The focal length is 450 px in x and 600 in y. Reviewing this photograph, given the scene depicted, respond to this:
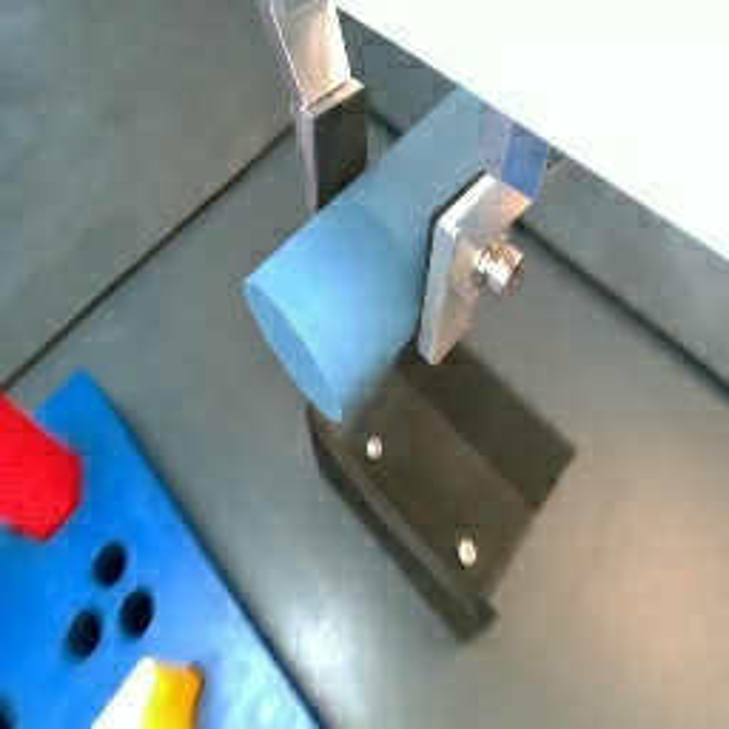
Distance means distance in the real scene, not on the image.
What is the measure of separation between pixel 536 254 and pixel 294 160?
0.23 metres

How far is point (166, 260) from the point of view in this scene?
0.38 metres

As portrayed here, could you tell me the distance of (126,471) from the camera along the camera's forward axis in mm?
255

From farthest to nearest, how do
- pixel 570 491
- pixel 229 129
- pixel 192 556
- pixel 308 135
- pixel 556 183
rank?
1. pixel 229 129
2. pixel 556 183
3. pixel 570 491
4. pixel 192 556
5. pixel 308 135

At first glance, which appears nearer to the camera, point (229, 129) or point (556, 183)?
point (556, 183)

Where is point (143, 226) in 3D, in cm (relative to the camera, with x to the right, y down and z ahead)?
(-17.6, -8.8, 36.7)

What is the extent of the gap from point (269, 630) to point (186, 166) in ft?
0.94

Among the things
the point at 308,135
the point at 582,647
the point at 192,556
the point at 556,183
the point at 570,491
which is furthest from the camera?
the point at 556,183

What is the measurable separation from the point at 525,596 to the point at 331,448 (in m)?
0.14

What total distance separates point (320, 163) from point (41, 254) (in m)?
0.29

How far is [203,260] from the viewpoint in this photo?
37.5cm

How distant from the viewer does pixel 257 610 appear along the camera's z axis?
0.27 m

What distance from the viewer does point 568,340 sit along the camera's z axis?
1.094 ft

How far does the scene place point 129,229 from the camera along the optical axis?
0.36m

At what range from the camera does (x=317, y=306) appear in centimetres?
12.6

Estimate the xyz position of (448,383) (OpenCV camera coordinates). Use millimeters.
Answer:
(62, 8, 300)

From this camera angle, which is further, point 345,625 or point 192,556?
point 345,625

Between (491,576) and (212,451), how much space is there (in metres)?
0.19

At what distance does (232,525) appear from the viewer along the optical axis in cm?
29.1

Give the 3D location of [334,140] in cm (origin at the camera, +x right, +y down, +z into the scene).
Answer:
(-0.7, -5.5, 14.5)

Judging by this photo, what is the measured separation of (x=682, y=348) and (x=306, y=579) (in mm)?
294

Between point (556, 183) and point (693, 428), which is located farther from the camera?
point (556, 183)

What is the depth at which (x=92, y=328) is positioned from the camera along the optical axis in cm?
35.3
